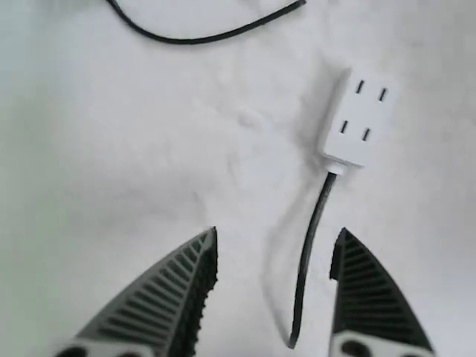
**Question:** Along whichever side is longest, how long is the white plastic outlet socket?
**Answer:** About 5.5 cm.

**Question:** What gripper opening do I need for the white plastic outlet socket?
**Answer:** About 3.2 cm.

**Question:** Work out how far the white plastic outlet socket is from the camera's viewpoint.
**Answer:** About 19.2 cm.

